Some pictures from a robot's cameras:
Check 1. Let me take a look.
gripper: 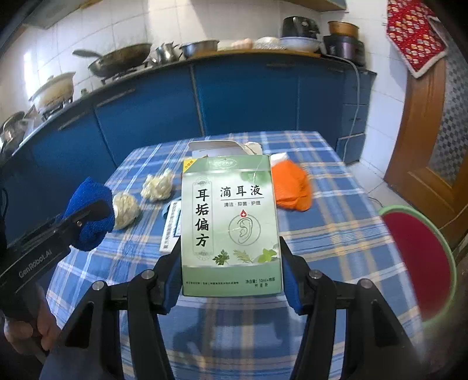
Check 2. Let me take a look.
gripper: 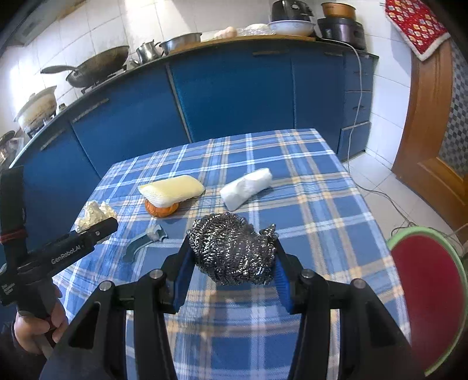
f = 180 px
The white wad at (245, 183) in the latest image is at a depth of 0.231 m.
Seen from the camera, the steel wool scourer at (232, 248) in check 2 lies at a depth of 0.099 m.
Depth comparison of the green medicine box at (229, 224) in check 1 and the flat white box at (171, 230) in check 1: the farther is the flat white box.
